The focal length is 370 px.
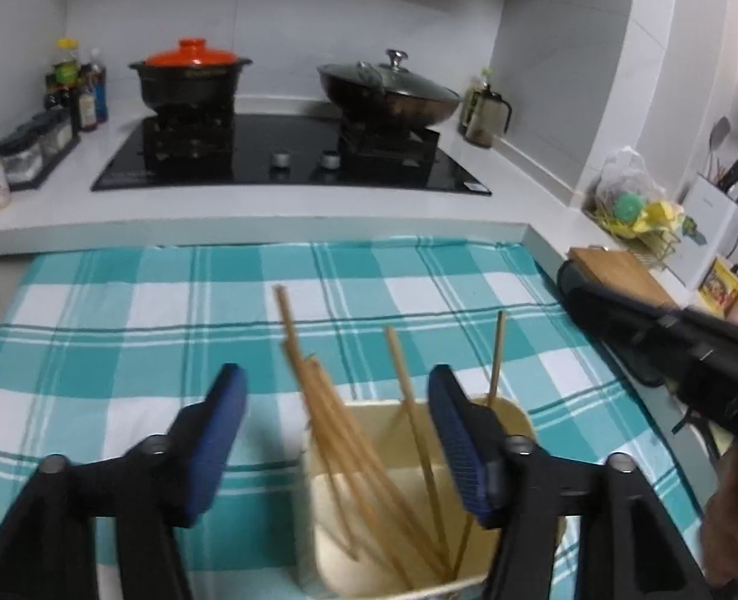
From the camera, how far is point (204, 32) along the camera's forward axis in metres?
0.697

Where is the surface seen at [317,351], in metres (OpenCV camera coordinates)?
(-0.056, 0.058, 0.409)

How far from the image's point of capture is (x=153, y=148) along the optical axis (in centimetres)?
56.5

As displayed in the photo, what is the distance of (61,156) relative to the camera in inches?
20.46

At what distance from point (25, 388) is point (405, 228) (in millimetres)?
576

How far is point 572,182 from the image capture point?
783mm

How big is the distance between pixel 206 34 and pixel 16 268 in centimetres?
72.3

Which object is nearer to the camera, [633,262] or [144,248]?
[144,248]

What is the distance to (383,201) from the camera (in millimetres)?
598

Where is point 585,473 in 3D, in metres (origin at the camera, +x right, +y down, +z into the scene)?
(0.056, 0.045, 0.076)

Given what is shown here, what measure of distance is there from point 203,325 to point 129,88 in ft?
2.628

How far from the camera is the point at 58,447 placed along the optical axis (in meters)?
0.240

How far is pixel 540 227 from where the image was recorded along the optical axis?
65.9cm

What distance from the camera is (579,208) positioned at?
0.809m

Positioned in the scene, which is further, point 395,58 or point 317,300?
point 395,58

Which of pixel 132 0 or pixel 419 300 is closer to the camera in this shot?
pixel 419 300

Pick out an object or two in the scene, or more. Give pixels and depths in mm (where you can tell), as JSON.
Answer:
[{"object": "lidded wok", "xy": [389, 94], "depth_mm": 600}, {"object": "orange lid", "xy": [192, 56], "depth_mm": 514}, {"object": "cream holder", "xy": [398, 517]}, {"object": "black stove", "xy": [290, 155]}]

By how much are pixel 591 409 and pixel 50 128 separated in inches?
40.53
